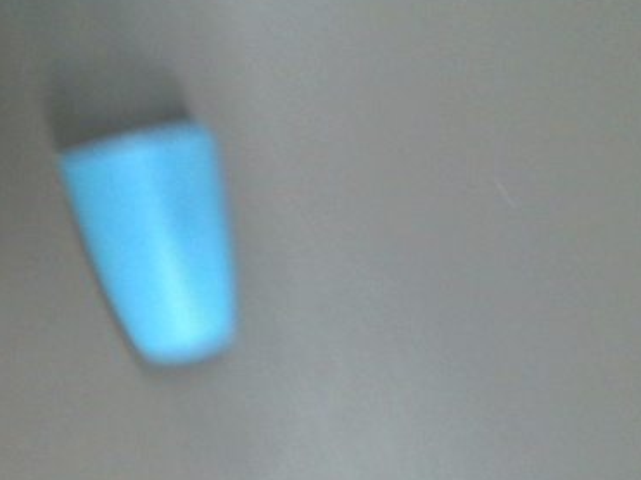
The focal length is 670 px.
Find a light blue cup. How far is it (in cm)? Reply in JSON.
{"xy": [147, 195], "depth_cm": 29.9}
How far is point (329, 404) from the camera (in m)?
0.401
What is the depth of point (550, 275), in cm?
40.2
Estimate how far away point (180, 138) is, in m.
0.300
